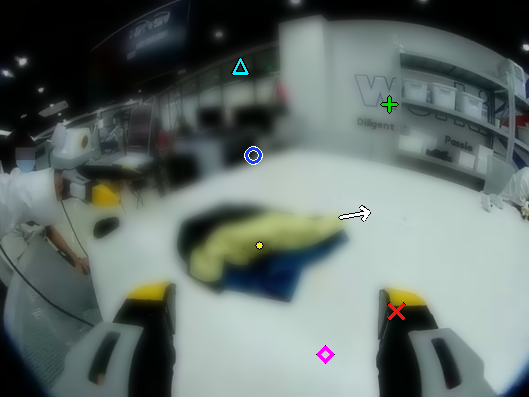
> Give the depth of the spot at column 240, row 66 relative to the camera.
3479 mm.
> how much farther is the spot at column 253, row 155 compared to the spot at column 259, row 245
2308 mm.
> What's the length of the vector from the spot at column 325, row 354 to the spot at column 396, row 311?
161 mm.
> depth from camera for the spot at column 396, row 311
63 mm.
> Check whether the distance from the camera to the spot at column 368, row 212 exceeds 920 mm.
Nope.
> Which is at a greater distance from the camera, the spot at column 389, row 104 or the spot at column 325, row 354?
The spot at column 389, row 104.
